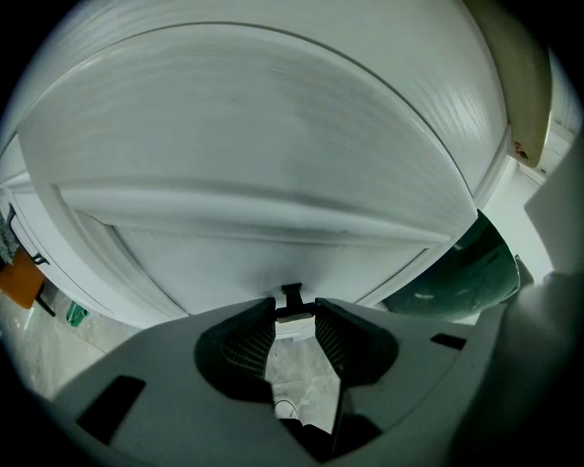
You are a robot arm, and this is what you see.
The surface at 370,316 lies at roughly 2.3 inches from the camera.
